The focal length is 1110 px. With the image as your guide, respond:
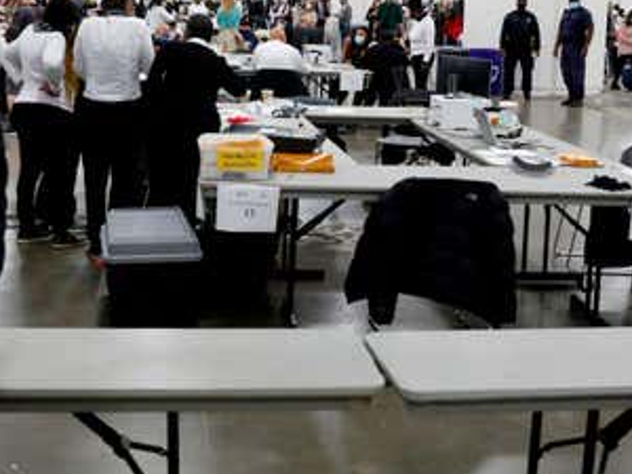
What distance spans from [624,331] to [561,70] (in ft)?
42.1

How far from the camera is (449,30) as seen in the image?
20.9m

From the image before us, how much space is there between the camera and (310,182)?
16.2 ft

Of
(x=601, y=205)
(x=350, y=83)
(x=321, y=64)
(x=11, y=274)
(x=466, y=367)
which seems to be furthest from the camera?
(x=321, y=64)

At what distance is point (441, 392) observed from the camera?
239cm

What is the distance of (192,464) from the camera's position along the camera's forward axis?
3718 mm

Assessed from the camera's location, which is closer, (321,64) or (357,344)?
(357,344)

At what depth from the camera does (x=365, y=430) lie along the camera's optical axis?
4.03 meters

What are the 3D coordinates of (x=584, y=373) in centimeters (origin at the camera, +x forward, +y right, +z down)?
(258, 61, 31)

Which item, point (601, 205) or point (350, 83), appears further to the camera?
point (350, 83)

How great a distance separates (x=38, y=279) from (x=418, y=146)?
8.66 ft

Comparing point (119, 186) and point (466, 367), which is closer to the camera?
point (466, 367)

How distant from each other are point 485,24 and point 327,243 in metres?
8.50

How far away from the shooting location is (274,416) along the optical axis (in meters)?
4.13

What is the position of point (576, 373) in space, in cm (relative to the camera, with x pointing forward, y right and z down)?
(258, 59, 31)

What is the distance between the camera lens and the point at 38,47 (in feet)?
21.0

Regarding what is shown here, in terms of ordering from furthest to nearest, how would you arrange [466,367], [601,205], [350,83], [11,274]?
[350,83], [11,274], [601,205], [466,367]

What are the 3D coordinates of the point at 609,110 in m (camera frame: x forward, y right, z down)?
(15.08, 3.95, -1.71)

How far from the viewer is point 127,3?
6328mm

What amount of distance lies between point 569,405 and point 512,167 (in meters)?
3.23

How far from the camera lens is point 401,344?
2695 mm

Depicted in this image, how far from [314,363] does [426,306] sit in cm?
320

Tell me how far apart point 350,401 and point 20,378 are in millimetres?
728
